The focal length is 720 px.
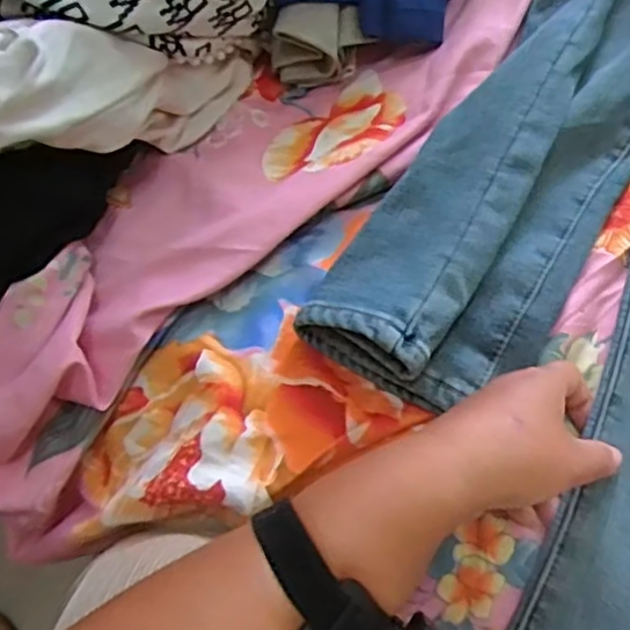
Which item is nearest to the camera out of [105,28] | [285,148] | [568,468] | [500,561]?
[568,468]

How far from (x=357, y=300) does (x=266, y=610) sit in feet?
0.594

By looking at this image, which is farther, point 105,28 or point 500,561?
point 105,28

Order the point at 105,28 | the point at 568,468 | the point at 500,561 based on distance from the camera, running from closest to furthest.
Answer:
the point at 568,468 → the point at 500,561 → the point at 105,28

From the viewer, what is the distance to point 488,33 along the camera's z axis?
0.530 meters

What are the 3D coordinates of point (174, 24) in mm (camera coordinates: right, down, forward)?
(-93, -194, 480)

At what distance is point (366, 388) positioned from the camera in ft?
1.503

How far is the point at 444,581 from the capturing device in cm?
41.8

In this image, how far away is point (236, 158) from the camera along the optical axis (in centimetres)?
53.0

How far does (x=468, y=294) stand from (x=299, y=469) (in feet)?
0.475

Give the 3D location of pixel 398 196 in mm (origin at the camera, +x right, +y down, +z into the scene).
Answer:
(56, -79, 475)

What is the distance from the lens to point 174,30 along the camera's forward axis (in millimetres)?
483

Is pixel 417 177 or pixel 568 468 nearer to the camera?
pixel 568 468

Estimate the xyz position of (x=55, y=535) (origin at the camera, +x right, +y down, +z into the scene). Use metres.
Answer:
(-0.164, 0.139, 0.498)

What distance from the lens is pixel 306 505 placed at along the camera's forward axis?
0.345m

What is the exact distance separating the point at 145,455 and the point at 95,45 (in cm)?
25.7

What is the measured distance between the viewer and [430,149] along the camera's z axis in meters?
0.485

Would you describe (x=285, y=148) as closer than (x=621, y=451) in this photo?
No

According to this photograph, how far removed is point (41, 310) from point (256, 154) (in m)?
0.181

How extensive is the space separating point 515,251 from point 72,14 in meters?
0.318

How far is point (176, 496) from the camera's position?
43.8 centimetres

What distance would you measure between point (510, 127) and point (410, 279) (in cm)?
13.5

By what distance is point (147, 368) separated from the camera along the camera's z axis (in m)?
0.477
